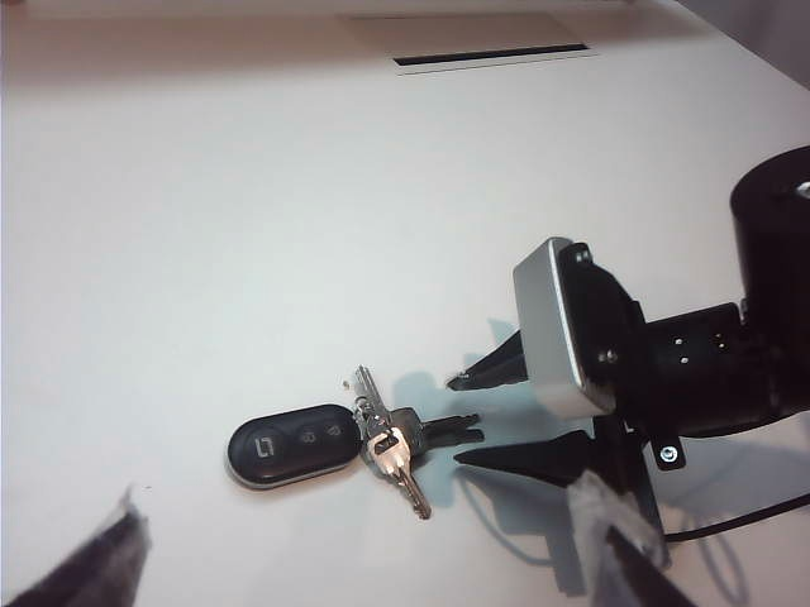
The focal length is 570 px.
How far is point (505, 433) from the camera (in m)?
0.347
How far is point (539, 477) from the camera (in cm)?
28.2
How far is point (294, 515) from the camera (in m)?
0.277
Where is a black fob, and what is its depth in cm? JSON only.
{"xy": [276, 449], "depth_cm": 28.1}
